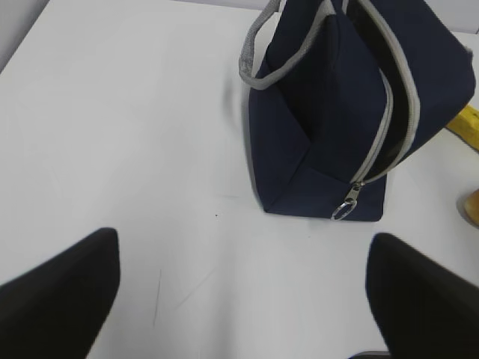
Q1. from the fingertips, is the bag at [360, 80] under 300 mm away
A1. yes

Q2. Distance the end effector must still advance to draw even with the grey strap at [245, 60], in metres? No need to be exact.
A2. I'd say 0.33 m.

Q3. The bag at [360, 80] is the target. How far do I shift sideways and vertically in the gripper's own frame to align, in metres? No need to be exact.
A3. Move 0.09 m right and 0.03 m up.

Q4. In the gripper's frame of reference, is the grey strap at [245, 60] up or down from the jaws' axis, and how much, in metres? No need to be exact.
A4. Move 0.04 m up.

